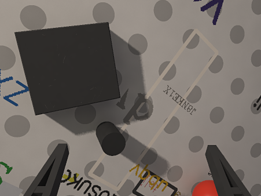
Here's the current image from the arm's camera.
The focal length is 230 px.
Work out which of pixel x=83, y=175 and the box near x=68, y=66 is closer to the camera.
Of the box near x=68, y=66 and pixel x=83, y=175, the one nearer the lens is the box near x=68, y=66.

Which is the far one, the ball near x=205, y=192 or the cap near x=110, y=139?
Between the ball near x=205, y=192 and the cap near x=110, y=139, the greater distance from the camera belongs to the ball.

As seen in the photo, which lies farther from the camera: pixel x=140, y=100 or pixel x=39, y=24?
Measured from the camera, the farther of pixel x=140, y=100 and pixel x=39, y=24 is pixel x=140, y=100.

From where the camera sits, does pixel x=176, y=52 lie nearer than pixel x=61, y=7? True or false?
false

